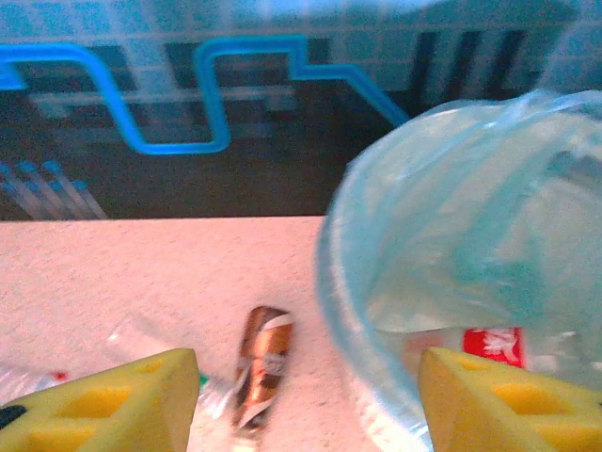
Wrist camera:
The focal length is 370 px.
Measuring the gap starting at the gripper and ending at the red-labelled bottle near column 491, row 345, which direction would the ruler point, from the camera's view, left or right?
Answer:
right
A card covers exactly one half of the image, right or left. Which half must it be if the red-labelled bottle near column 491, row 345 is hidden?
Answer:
right
